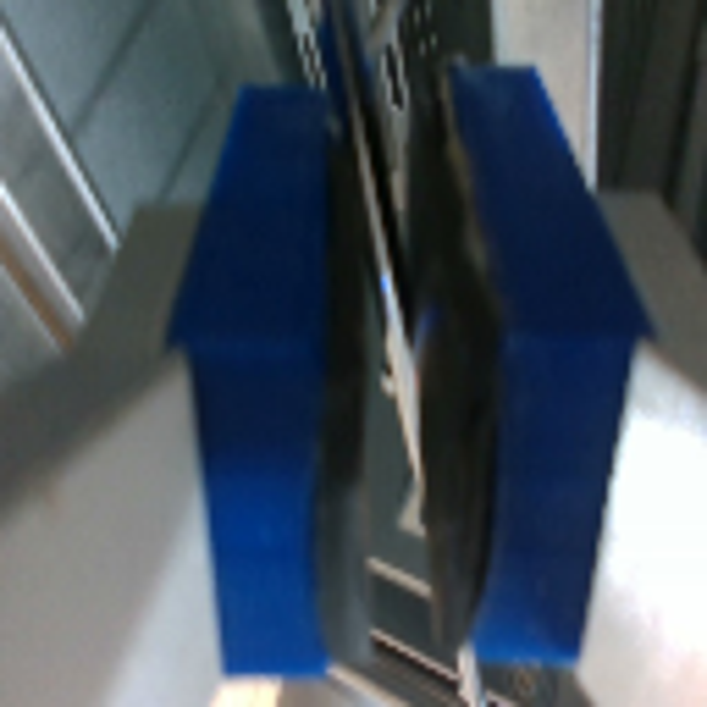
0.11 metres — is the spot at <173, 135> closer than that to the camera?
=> No.
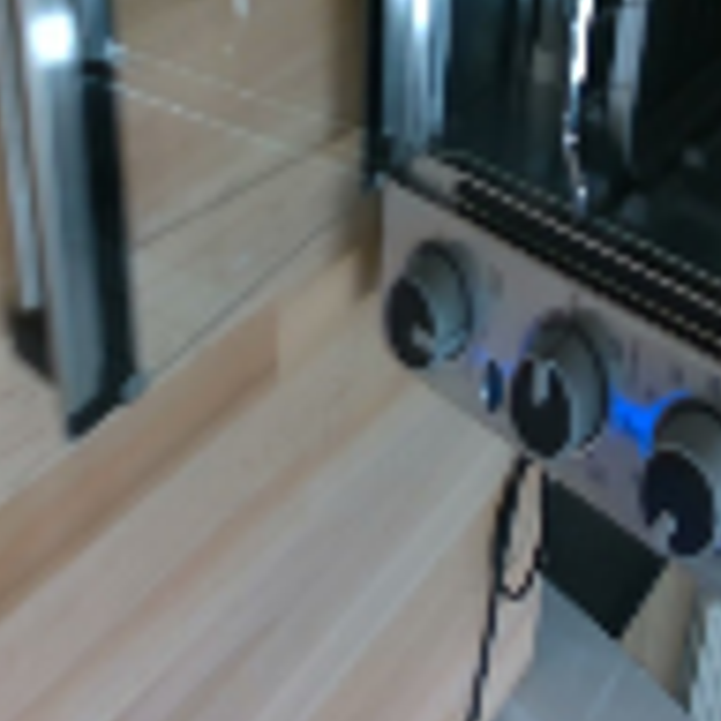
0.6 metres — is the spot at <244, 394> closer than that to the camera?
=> Yes.
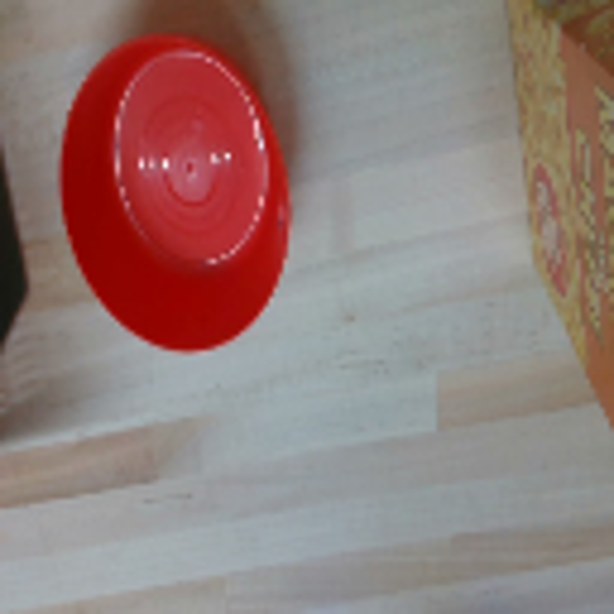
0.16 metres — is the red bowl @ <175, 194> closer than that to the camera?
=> No.
